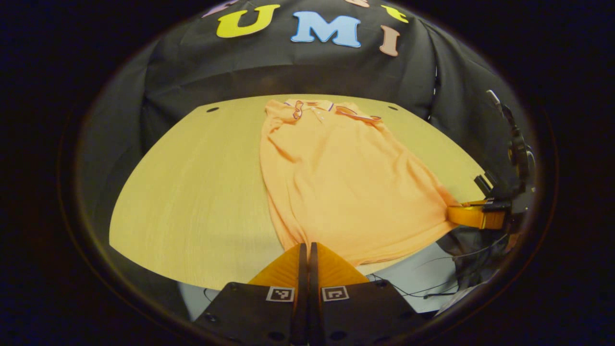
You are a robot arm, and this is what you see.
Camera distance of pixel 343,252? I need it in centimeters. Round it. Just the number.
15
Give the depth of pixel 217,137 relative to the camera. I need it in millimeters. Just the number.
326
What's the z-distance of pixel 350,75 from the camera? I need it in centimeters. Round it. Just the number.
63
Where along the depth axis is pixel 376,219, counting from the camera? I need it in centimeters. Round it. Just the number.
18
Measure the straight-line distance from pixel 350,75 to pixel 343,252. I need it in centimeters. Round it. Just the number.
87
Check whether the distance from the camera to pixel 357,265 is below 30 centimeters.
yep
